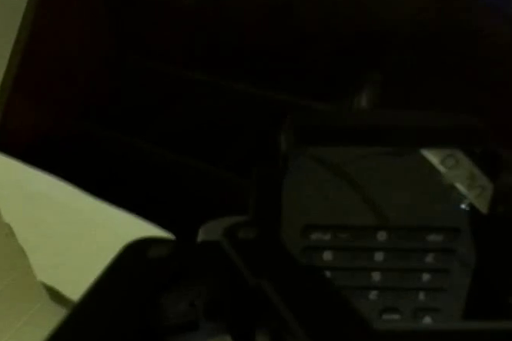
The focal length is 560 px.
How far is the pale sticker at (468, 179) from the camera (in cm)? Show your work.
Physical size ≈ 2.1 cm
Edge pixels: (438, 148), (491, 203)
Apparent size = √((491 - 438)² + (203 - 148)²) = 76 px
Depth = focal length · physical size / apparent size = 560 · 2.1 / 76 = 15.5 cm
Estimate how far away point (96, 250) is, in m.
0.598
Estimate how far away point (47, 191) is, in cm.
57.9
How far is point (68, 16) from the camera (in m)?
0.689
